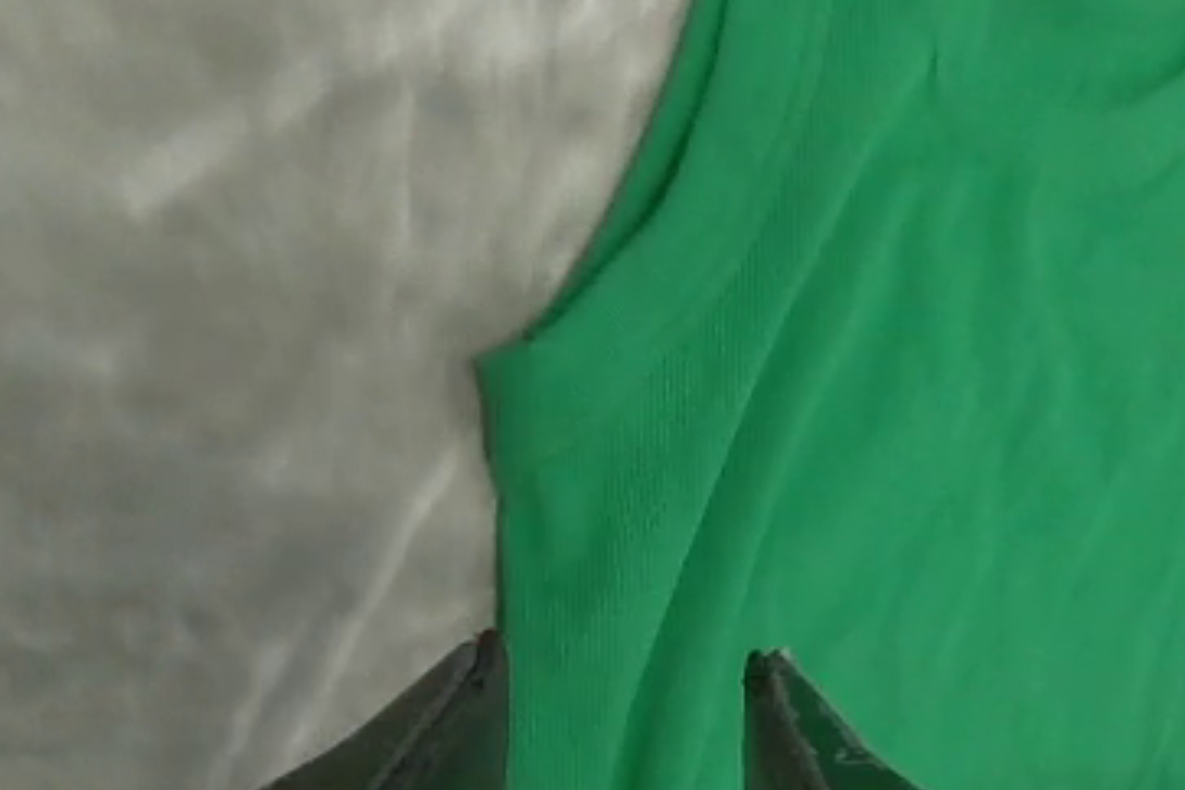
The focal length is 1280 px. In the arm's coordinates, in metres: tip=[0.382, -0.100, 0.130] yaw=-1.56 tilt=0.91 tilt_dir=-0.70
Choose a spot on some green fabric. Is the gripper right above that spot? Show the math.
Green fabric: pixel (909, 393)
Going straight down, the gripper lands at: (249, 501)
Offset right in the picture ≈ 0.175 m
Offset up in the picture ≈ 0.005 m
Picture right, in the arm's axes = (cos(yaw), sin(yaw)) = (cos(-1.56), sin(-1.56)) = (0.011, -1.000)
Picture up, in the arm's axes = (-sin(yaw), cos(yaw)) = (1.000, 0.011)
Move = offset right × picture right + offset up × picture up = 0.175 × (0.011, -1.000) + 0.005 × (1.000, 0.011) = (0.007, -0.175) m
Target = tip + move = (0.382, -0.100) + (0.007, -0.175) = (0.389, -0.275) m
Distance to move = √(0.007² + (-0.175)²) = 0.175 m
Lined up (within 0.02 m)? 0.175 ≥ 0.02, so no
